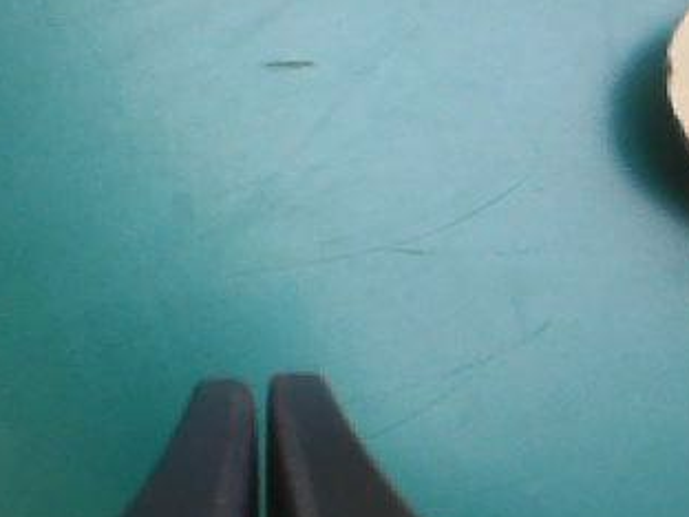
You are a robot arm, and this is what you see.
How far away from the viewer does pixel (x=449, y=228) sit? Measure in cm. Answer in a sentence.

In this image, the depth of pixel (x=449, y=228) is roughly 19.8 cm.

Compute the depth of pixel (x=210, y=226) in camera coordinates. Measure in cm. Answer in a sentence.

Pixel (x=210, y=226) sits 19.4 cm from the camera.

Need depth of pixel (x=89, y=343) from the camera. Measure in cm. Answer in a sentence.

The distance from the camera to pixel (x=89, y=343) is 19.1 cm.

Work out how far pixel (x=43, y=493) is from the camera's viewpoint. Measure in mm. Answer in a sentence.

The distance from the camera to pixel (x=43, y=493) is 189 mm.

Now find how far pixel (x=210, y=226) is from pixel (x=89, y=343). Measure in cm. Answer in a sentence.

The 3D distance between pixel (x=89, y=343) and pixel (x=210, y=226) comes to 3.0 cm.

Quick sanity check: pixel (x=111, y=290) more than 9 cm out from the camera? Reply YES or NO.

YES

